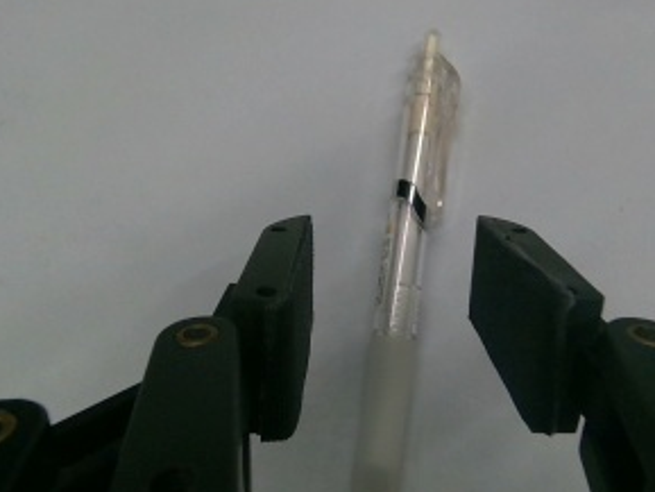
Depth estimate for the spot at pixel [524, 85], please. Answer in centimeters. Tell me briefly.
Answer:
The depth of the spot at pixel [524, 85] is 15.3 cm.
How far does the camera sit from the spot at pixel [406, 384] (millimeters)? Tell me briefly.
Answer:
The depth of the spot at pixel [406, 384] is 125 mm.
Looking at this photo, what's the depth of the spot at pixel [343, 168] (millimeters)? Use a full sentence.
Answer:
In camera coordinates, the spot at pixel [343, 168] has a depth of 151 mm.
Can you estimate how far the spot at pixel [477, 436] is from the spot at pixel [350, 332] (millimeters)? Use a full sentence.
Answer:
The direct distance between the spot at pixel [350, 332] and the spot at pixel [477, 436] works out to 43 mm.
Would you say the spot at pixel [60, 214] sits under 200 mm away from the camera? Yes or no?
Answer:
yes
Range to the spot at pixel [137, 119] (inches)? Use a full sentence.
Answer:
Looking through the camera, the spot at pixel [137, 119] is about 6.5 in away.
